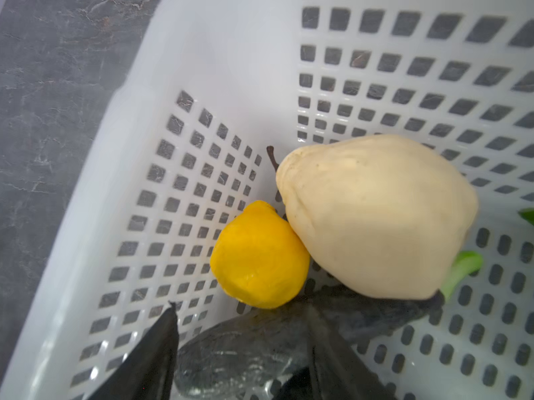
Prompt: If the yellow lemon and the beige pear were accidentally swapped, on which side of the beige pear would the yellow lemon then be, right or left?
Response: right

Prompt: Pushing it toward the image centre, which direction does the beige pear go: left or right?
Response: left

